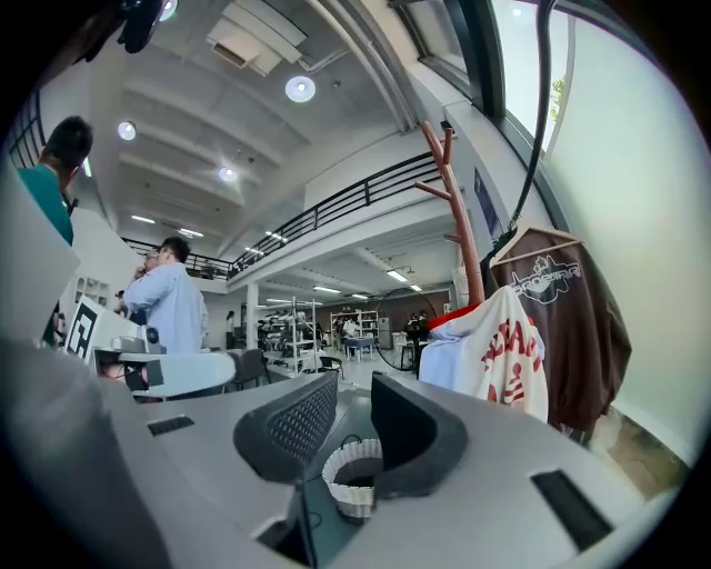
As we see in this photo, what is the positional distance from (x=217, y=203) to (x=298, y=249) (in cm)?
518.9

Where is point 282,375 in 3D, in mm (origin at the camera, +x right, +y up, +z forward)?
(-1645, -1893, 3399)

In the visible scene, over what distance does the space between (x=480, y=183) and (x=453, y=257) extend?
3.317 metres

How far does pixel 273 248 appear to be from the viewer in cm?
454.1

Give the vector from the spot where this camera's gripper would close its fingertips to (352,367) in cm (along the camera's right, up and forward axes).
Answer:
(-7.5, -223.3, 469.5)

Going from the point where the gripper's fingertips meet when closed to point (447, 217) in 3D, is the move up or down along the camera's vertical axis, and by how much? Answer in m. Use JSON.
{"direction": "up", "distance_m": 1.006}

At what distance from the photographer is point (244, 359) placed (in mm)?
1754

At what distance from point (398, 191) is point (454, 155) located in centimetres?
115.9

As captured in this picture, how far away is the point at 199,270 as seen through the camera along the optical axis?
4962mm

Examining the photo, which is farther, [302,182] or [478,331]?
[302,182]

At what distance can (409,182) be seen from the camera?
2.362 meters

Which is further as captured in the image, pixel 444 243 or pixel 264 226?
pixel 264 226

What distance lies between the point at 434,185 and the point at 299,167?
4.051 metres

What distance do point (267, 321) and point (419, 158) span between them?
15.265 ft

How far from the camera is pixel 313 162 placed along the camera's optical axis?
3753 millimetres

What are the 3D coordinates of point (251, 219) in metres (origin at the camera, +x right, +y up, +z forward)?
(-3.637, 2.526, 5.068)

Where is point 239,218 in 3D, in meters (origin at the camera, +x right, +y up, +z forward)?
(-4.728, 2.984, 5.723)

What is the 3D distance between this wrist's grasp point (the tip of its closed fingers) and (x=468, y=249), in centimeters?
35.5

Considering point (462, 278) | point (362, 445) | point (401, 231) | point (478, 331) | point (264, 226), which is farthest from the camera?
point (264, 226)

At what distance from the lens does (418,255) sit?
12.287ft

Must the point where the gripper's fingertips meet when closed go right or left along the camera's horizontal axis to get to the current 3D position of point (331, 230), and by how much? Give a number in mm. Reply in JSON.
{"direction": "left", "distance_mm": 396}

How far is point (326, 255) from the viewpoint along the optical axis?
295.6 cm

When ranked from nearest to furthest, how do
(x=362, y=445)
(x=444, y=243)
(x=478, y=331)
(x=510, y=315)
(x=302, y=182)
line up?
1. (x=510, y=315)
2. (x=478, y=331)
3. (x=362, y=445)
4. (x=444, y=243)
5. (x=302, y=182)

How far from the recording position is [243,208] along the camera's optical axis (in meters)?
5.573

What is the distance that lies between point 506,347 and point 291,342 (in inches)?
142.17

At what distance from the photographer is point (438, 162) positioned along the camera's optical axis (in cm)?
35.6

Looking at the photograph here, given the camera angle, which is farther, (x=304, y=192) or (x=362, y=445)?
(x=304, y=192)
